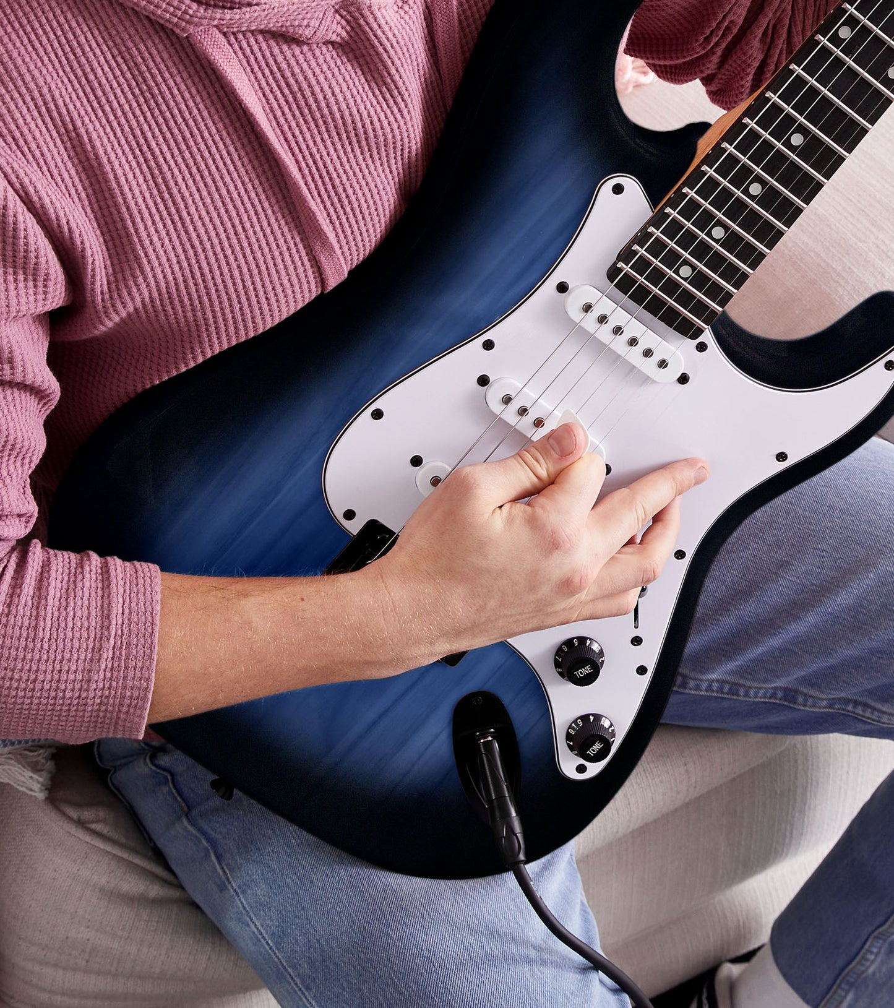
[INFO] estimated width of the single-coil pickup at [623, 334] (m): 0.02
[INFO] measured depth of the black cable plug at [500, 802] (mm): 626
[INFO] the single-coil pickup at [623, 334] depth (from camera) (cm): 61
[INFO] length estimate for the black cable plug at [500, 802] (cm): 7
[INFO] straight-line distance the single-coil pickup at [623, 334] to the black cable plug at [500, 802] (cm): 25
